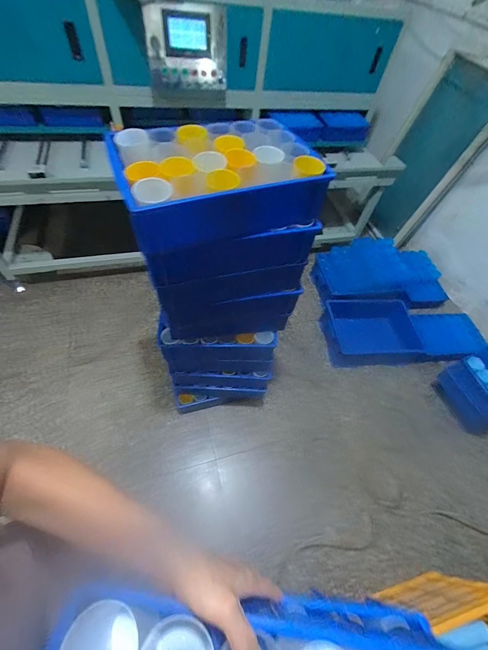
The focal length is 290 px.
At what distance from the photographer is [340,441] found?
130.8 cm

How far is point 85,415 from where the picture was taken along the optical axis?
125.7 cm

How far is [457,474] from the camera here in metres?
1.26

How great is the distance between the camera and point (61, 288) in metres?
1.57

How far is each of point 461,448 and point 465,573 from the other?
0.46 meters

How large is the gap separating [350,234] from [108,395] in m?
1.68

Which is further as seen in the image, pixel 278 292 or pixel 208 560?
pixel 278 292

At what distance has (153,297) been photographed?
1.63 m

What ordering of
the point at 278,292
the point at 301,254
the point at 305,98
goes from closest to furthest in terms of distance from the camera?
the point at 301,254
the point at 278,292
the point at 305,98

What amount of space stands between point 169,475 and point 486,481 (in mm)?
1371

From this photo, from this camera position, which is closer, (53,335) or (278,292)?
(278,292)

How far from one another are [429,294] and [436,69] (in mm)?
1153

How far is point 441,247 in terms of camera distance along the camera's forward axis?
1.75m

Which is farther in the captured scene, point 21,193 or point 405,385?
point 405,385

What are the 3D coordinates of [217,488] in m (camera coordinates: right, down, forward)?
(-0.106, 0.662, 1.167)

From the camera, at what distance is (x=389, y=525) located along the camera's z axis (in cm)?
112.9

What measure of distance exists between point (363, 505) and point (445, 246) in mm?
1517

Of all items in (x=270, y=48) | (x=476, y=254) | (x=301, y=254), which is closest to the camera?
(x=301, y=254)

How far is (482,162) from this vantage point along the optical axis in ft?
4.69

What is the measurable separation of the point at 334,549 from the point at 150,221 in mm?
1263

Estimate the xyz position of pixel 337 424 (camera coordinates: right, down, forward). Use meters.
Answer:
(0.437, 0.466, 1.351)

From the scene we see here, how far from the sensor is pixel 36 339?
1.43 metres

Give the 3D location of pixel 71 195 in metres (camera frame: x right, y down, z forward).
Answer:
(-0.734, -0.549, 1.230)
